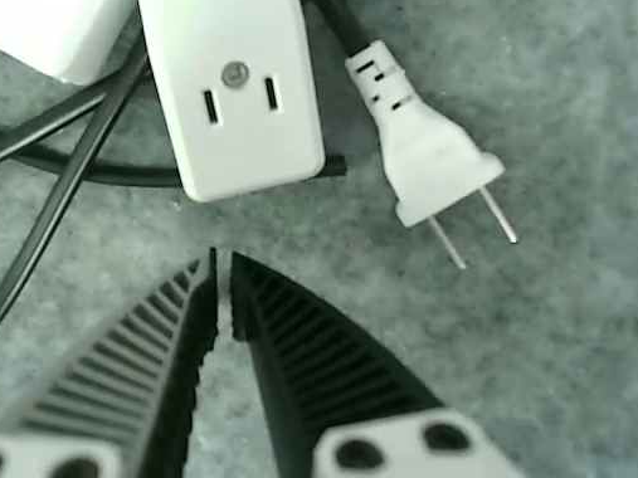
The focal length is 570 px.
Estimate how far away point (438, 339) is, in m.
0.139
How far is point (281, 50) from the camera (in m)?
0.107
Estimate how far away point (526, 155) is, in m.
0.130
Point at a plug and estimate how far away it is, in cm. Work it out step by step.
Location: (433, 162)
Opposite edges: (393, 189), (458, 124)
Size in pixels = sqrt((458 - 393)^2 + (189 - 124)^2) = 92 px
Physical size ≈ 1.9 cm
Distance = focal length * physical size / size in pixels = 570 * 1.9 / 92 = 11.8 cm
